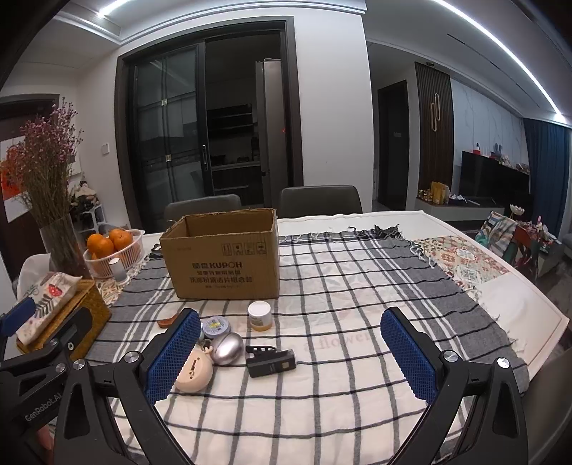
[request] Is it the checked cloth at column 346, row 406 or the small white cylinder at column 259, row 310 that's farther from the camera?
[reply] Comparing how far the checked cloth at column 346, row 406 and the small white cylinder at column 259, row 310 are from the camera, the farther is the small white cylinder.
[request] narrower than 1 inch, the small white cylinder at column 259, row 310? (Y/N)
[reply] N.
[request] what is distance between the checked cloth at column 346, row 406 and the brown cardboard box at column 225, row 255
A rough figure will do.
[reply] The straight-line distance between the checked cloth at column 346, row 406 and the brown cardboard box at column 225, row 255 is 12 inches.
